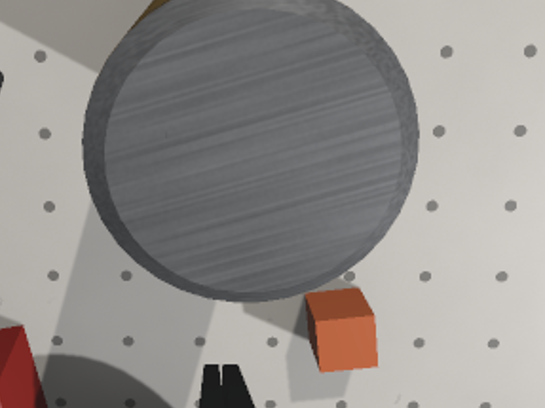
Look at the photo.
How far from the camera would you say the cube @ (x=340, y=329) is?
24.5 cm

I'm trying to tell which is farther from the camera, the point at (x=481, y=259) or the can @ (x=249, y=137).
the point at (x=481, y=259)

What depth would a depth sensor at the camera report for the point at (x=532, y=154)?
25.4 cm

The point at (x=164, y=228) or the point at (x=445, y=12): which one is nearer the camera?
the point at (x=164, y=228)

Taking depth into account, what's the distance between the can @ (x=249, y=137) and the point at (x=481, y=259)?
18.8 cm

